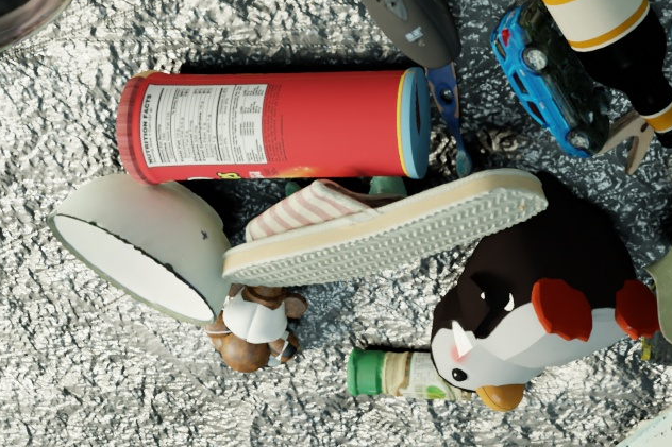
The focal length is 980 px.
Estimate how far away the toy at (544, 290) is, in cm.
76.9
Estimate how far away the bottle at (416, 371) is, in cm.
86.8
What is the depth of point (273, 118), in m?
0.674
